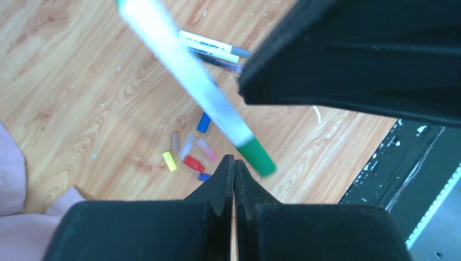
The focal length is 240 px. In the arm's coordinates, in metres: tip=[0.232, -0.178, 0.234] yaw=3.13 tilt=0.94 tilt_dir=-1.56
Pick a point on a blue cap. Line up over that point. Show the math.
Blue cap: pixel (204, 123)
Where the gripper would land: (237, 154)
Gap right in the picture ≈ -0.053 m
Gap up in the picture ≈ 0.046 m
Picture right, in the arm's axes = (cos(yaw), sin(yaw)) = (cos(3.13), sin(3.13)) = (-1.000, 0.012)
Picture up, in the arm's axes = (-sin(yaw), cos(yaw)) = (-0.012, -1.000)
Move = gap right * picture right + gap up * picture up = -0.053 * (-1.000, 0.012) + 0.046 * (-0.012, -1.000) = (0.052, -0.047) m
Goal = tip + move = (0.232, -0.178) + (0.052, -0.047) = (0.284, -0.225) m
Distance to move = sqrt(0.052^2 + (-0.047)^2) = 0.070 m
Already lined up (within 0.02 m)? 0.070 >= 0.02, so no
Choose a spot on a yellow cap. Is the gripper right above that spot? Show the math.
Yellow cap: pixel (167, 155)
Where the gripper would land: (237, 154)
Gap right in the picture ≈ -0.109 m
Gap up in the picture ≈ -0.003 m
Picture right, in the arm's axes = (cos(yaw), sin(yaw)) = (cos(3.13), sin(3.13)) = (-1.000, 0.012)
Picture up, in the arm's axes = (-sin(yaw), cos(yaw)) = (-0.012, -1.000)
Move = gap right * picture right + gap up * picture up = -0.109 * (-1.000, 0.012) + (-0.003) * (-0.012, -1.000) = (0.109, 0.002) m
Goal = tip + move = (0.232, -0.178) + (0.109, 0.002) = (0.341, -0.176) m
Distance to move = sqrt(0.109^2 + 0.002^2) = 0.109 m
Lined up (within 0.02 m)? 0.109 >= 0.02, so no
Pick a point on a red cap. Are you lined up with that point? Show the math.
Red cap: pixel (191, 161)
Where the gripper would land: (237, 154)
Gap right in the picture ≈ -0.072 m
Gap up in the picture ≈ -0.013 m
Picture right, in the arm's axes = (cos(yaw), sin(yaw)) = (cos(3.13), sin(3.13)) = (-1.000, 0.012)
Picture up, in the arm's axes = (-sin(yaw), cos(yaw)) = (-0.012, -1.000)
Move = gap right * picture right + gap up * picture up = -0.072 * (-1.000, 0.012) + (-0.013) * (-0.012, -1.000) = (0.072, 0.012) m
Goal = tip + move = (0.232, -0.178) + (0.072, 0.012) = (0.304, -0.166) m
Distance to move = sqrt(0.072^2 + 0.012^2) = 0.073 m
Lined up (within 0.02 m)? 0.073 >= 0.02, so no
